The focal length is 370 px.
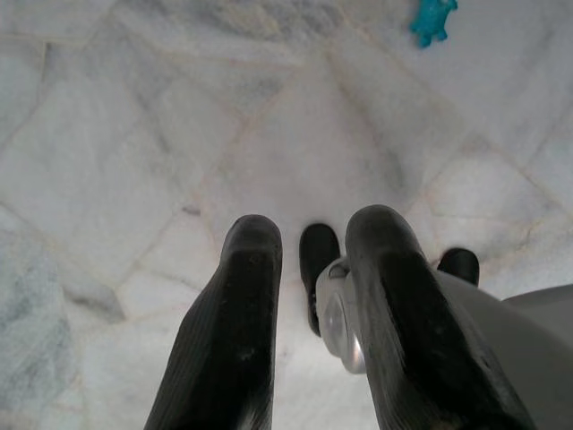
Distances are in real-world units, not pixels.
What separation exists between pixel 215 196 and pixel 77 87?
307mm

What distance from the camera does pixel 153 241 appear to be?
2.073 ft

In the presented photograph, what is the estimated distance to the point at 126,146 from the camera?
24.66 inches

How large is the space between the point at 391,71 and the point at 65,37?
1.855ft

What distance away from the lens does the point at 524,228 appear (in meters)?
0.630

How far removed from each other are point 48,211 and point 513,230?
2.676 ft

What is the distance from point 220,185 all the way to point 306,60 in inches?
10.23

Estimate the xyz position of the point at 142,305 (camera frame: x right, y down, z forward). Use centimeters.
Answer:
(-26.0, 15.7, 63.6)

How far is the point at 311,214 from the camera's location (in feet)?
2.054

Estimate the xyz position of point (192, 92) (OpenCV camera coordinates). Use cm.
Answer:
(-16.9, -21.3, 62.0)

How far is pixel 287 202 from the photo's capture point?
0.626 meters

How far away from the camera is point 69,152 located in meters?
0.628

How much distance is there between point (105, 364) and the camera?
2.104ft

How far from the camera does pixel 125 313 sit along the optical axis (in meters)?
0.637

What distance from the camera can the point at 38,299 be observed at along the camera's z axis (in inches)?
25.05

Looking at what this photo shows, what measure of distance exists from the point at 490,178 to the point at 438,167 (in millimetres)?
94

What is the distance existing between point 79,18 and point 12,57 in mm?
135

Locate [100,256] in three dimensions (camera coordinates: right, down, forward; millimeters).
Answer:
(-333, 70, 634)
